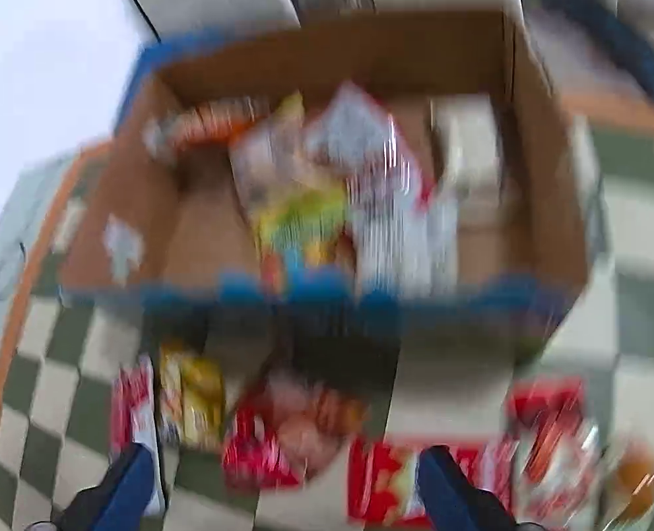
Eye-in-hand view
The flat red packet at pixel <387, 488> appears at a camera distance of 9.7 inches.
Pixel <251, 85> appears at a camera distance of 15.9 inches.
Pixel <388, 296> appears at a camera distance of 8.0 inches.
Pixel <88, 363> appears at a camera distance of 14.9 inches.
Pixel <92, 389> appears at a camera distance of 14.3 inches.
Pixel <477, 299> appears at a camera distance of 7.4 inches.
